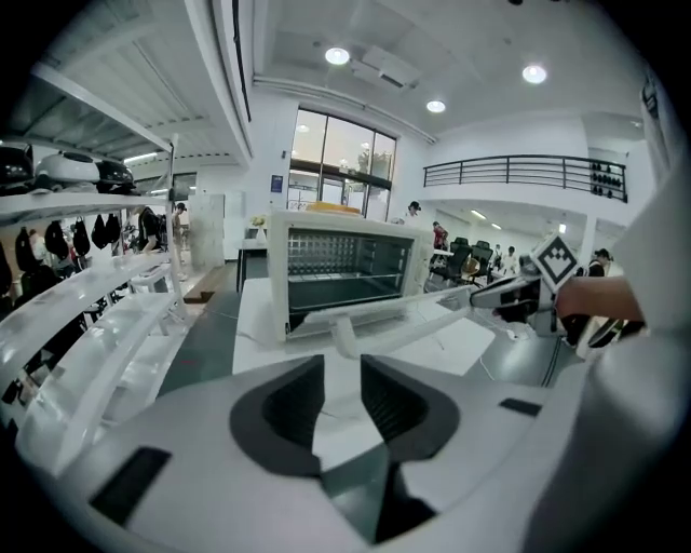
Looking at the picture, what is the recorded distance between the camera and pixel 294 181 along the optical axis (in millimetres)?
3950

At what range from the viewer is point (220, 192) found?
122.15 inches

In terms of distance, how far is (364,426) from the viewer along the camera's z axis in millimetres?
177

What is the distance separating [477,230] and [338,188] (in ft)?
19.93

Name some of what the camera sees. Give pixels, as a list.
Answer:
- door handle [433,325]

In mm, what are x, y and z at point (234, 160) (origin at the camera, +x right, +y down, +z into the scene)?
(-2560, -2762, 2930)

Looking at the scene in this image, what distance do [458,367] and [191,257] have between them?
464.7 centimetres

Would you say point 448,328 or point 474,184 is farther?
point 474,184

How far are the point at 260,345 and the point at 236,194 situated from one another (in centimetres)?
420.8

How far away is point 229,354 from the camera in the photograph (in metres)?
1.08

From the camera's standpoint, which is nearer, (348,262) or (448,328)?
(448,328)

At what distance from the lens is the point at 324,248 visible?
568 millimetres

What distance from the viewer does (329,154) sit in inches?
159.50

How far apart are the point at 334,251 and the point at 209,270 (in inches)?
156.36

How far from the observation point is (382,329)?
0.42m

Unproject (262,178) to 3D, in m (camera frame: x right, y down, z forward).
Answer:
(-1.984, -2.434, 3.428)

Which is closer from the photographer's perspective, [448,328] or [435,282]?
[448,328]

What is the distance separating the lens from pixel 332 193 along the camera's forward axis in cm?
451.9
